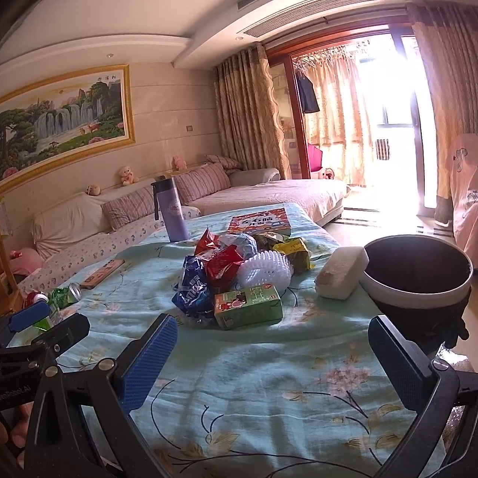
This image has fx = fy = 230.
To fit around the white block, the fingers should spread 6 centimeters.
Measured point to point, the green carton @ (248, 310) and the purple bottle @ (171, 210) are 45 centimeters apart.
